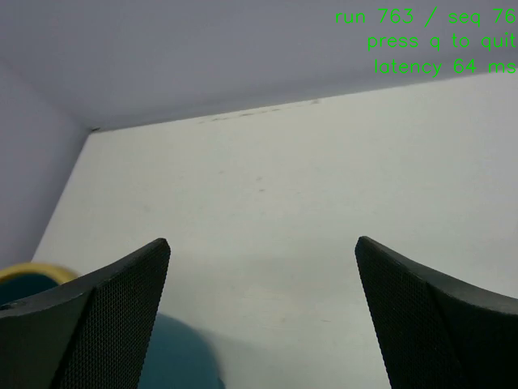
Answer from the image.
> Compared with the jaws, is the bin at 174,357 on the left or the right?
Left for the bin at 174,357.
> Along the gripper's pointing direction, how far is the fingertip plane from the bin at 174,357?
Estimated 1.6 inches.
